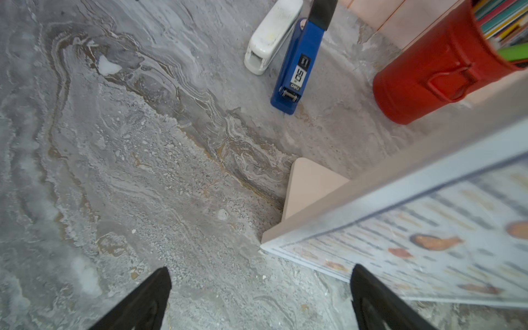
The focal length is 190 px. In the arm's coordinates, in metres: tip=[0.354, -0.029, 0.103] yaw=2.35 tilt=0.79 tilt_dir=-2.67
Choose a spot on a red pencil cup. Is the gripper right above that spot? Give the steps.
Red pencil cup: pixel (434, 74)
Where the gripper would land: (231, 251)
Offset right in the picture: about 0.210 m
Offset up in the picture: about 0.176 m
Picture right, in the arm's axes = (cos(yaw), sin(yaw)) = (cos(2.35), sin(2.35)) = (-0.703, 0.711)
Picture up, in the arm's axes = (-sin(yaw), cos(yaw)) = (-0.711, -0.703)
Move = offset right * picture right + offset up * picture up = 0.210 * (-0.703, 0.711) + 0.176 * (-0.711, -0.703) = (-0.273, 0.026) m
Target = tip + move = (0.354, -0.029) + (-0.273, 0.026) = (0.081, -0.003) m
Length of the move = sqrt((-0.273)^2 + 0.026^2) = 0.274 m
Lined up (within 0.02 m)? 0.274 >= 0.02, so no
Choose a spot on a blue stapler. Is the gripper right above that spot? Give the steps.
Blue stapler: pixel (297, 68)
Where the gripper would land: (231, 251)
Offset right in the picture: about 0.058 m
Offset up in the picture: about 0.176 m
Picture right, in the arm's axes = (cos(yaw), sin(yaw)) = (cos(2.35), sin(2.35)) = (-0.703, 0.711)
Picture up, in the arm's axes = (-sin(yaw), cos(yaw)) = (-0.711, -0.703)
Move = offset right * picture right + offset up * picture up = 0.058 * (-0.703, 0.711) + 0.176 * (-0.711, -0.703) = (-0.166, -0.082) m
Target = tip + move = (0.354, -0.029) + (-0.166, -0.082) = (0.188, -0.111) m
Length of the move = sqrt((-0.166)^2 + (-0.082)^2) = 0.185 m
Lined up (within 0.02 m)? 0.185 >= 0.02, so no
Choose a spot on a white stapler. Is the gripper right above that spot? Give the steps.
White stapler: pixel (271, 36)
Where the gripper would land: (231, 251)
Offset right in the picture: about 0.028 m
Offset up in the picture: about 0.207 m
Picture right, in the arm's axes = (cos(yaw), sin(yaw)) = (cos(2.35), sin(2.35)) = (-0.703, 0.711)
Picture up, in the arm's axes = (-sin(yaw), cos(yaw)) = (-0.711, -0.703)
Move = offset right * picture right + offset up * picture up = 0.028 * (-0.703, 0.711) + 0.207 * (-0.711, -0.703) = (-0.167, -0.126) m
Target = tip + move = (0.354, -0.029) + (-0.167, -0.126) = (0.187, -0.155) m
Length of the move = sqrt((-0.167)^2 + (-0.126)^2) = 0.209 m
Lined up (within 0.02 m)? 0.209 >= 0.02, so no
